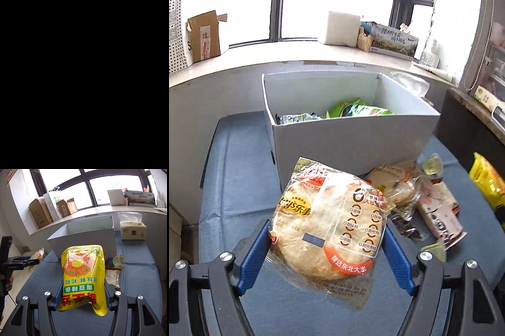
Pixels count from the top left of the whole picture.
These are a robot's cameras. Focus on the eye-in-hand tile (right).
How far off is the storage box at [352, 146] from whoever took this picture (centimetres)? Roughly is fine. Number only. 24
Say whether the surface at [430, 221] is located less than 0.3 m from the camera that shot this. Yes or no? Yes.
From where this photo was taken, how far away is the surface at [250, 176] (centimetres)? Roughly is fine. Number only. 26
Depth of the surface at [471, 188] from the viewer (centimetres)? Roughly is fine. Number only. 33
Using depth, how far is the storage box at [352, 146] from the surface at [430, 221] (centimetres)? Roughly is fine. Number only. 17
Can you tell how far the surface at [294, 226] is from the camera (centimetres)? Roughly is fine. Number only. 10
